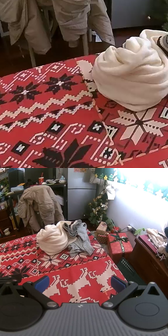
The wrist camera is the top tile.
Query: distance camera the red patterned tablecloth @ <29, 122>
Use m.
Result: 0.41 m
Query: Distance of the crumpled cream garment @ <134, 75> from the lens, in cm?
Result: 38 cm
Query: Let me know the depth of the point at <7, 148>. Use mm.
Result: 365 mm
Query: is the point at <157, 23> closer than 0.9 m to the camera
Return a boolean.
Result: False
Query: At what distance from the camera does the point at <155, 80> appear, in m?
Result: 0.37 m
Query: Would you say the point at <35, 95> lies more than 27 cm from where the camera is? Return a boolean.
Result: True
